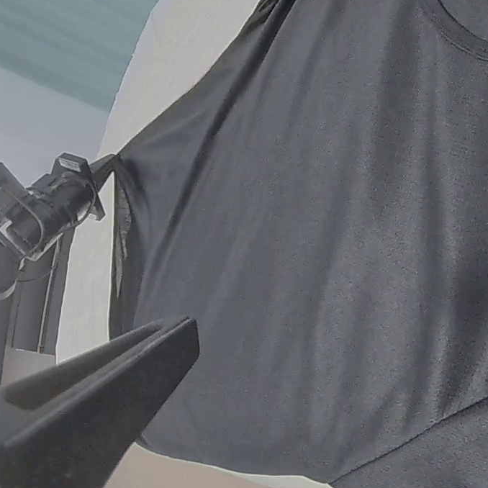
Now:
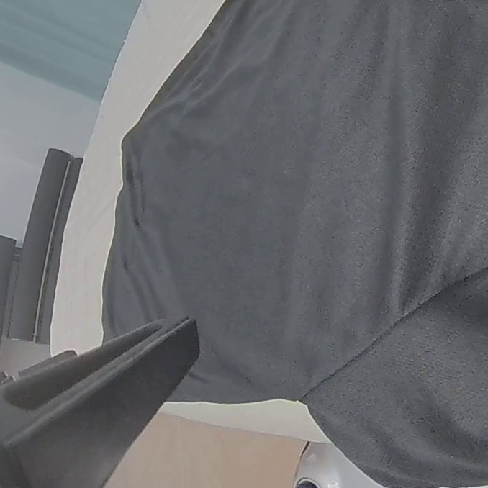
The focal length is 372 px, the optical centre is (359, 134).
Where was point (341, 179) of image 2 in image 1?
[371, 257]
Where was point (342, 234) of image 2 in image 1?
[374, 318]
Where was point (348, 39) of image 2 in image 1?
[376, 94]
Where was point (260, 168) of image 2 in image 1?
[279, 228]
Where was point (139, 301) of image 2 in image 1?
hidden
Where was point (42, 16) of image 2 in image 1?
[50, 25]
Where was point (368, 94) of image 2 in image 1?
[401, 164]
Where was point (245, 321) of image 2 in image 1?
[266, 389]
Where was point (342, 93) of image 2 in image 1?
[371, 158]
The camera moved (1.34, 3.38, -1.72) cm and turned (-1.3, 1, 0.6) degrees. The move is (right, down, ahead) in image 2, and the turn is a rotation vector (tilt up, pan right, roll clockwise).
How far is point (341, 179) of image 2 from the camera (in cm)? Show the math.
Same point in image 1: (371, 257)
Lens distortion: small
Corrected for the turn = (371, 257) rotated by (1.3, -1, -0.6) degrees = (366, 248)
Shift in y = 248 - 179 = 69 px
Pixels from centre = 248 - 134 = 114 px
Depth = (focal length · move down - pixels from centre · move ahead) / shift = (372 · 3.38 - 114 · (-1.72)) / 69 = (1257.36 - (-196.08)) / 69 = 1453.44 / 69 = 21.1 cm
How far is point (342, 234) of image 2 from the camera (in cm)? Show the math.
Same point in image 1: (374, 318)
Lens distortion: too large to triangulate
Depth ≈ 18.9 cm
